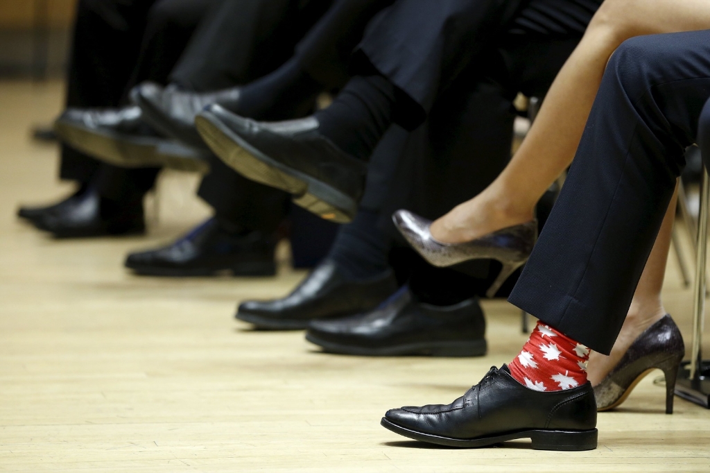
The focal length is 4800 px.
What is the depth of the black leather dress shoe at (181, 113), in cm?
755.8
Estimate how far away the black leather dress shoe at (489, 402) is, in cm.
676.5
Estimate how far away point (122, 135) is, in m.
7.828
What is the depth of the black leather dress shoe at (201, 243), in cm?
792.8
